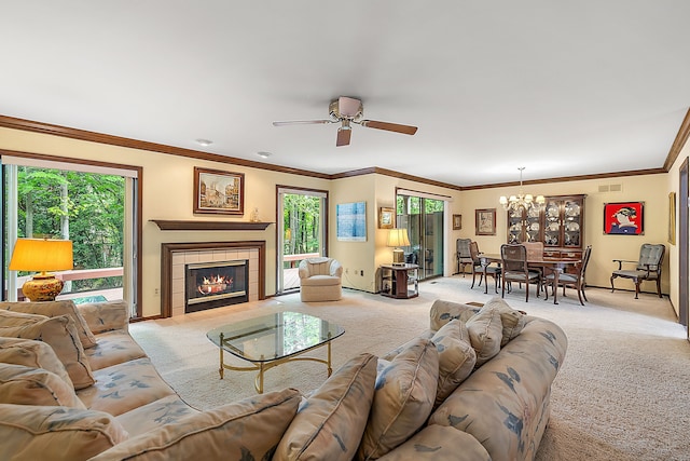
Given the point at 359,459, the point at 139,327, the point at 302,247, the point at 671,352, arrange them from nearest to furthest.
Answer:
the point at 359,459, the point at 671,352, the point at 139,327, the point at 302,247

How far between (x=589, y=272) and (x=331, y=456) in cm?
813

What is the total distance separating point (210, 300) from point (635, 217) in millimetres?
7911

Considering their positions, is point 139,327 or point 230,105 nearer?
point 230,105

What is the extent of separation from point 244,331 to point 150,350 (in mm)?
1235

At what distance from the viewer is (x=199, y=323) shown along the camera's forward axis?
4.32m

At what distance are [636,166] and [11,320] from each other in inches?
326

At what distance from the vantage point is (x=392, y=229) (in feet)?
20.8

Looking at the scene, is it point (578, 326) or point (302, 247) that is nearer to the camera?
point (578, 326)

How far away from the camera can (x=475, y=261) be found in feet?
22.5

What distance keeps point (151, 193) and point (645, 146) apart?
6.73 meters

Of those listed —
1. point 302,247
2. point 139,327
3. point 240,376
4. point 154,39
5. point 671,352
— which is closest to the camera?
point 154,39

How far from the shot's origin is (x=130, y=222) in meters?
4.42

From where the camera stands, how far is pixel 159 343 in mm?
3555

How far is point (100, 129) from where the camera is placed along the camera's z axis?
3881mm

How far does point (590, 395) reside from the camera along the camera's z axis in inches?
98.2

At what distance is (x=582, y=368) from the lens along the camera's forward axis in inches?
117

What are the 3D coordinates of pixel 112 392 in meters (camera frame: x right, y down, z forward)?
(-1.14, 0.79, 1.63)

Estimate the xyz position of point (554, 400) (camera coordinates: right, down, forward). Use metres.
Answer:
(1.53, 1.24, 2.43)

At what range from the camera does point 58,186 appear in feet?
14.9

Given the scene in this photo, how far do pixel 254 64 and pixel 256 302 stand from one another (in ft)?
13.2

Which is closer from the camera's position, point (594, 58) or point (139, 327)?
point (594, 58)

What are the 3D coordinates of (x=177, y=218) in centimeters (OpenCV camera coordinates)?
(-243, -17, 482)
